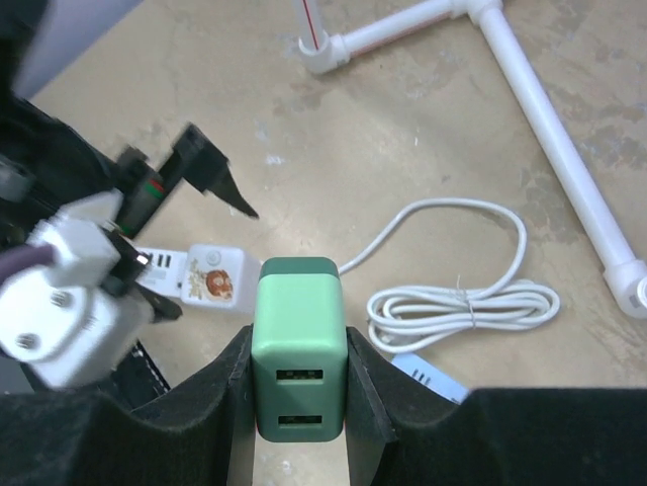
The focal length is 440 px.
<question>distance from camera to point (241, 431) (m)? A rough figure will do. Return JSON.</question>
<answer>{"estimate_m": 0.08}</answer>
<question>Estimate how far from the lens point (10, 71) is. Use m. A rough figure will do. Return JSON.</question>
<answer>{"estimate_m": 0.16}</answer>
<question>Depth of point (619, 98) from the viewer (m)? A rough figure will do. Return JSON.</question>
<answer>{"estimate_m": 0.46}</answer>
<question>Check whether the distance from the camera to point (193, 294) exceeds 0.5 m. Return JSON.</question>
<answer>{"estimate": false}</answer>
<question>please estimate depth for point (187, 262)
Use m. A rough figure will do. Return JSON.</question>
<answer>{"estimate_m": 0.40}</answer>
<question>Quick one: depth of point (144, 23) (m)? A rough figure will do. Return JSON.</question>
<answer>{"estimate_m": 0.59}</answer>
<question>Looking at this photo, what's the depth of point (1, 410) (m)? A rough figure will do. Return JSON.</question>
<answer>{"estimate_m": 0.03}</answer>
